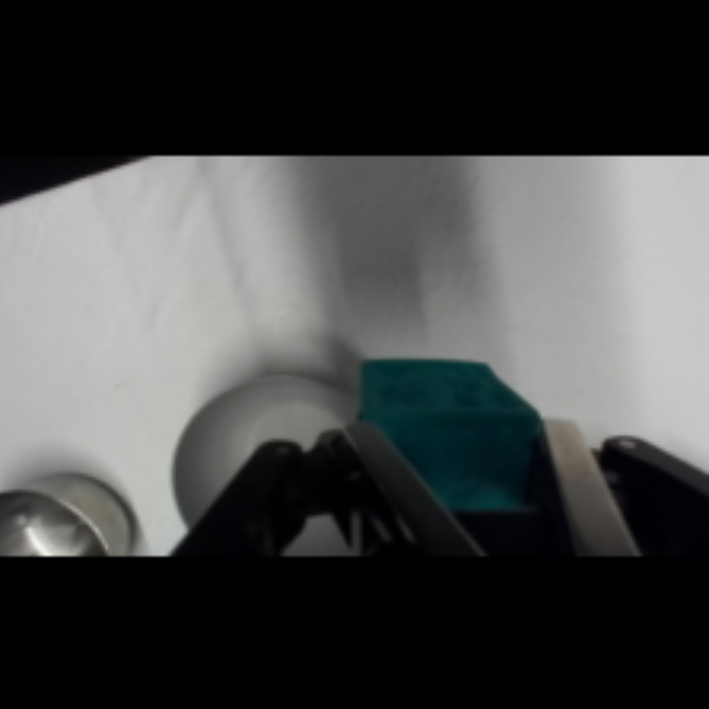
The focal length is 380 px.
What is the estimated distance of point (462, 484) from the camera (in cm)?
11.6

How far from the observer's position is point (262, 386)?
0.30 metres

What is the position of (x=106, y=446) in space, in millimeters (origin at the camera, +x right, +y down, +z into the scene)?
(-226, 84, 349)

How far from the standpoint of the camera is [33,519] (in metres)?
0.36

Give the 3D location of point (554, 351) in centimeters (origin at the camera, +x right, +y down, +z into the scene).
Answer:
(16.5, -0.3, 31.6)

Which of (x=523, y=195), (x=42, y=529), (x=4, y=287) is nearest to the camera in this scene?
(x=523, y=195)

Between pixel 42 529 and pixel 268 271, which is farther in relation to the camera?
pixel 42 529

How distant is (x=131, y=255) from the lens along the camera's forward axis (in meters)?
0.31

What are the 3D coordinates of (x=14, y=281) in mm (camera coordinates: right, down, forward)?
(-284, -61, 322)

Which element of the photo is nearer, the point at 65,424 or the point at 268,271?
the point at 268,271

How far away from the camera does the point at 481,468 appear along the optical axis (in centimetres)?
11.5

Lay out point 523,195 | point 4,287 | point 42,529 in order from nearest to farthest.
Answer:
point 523,195 → point 4,287 → point 42,529

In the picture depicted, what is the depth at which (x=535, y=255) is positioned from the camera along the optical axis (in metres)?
0.30

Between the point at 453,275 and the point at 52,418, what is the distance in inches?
14.67

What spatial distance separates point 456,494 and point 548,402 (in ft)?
0.81

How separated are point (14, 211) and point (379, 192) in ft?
0.96

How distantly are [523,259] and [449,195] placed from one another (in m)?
0.08

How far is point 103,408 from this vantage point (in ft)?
1.12

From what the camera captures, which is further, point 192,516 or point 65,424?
point 65,424

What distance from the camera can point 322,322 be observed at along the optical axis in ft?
1.04

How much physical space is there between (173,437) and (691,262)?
1.478ft

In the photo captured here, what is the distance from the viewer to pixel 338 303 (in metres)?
0.32
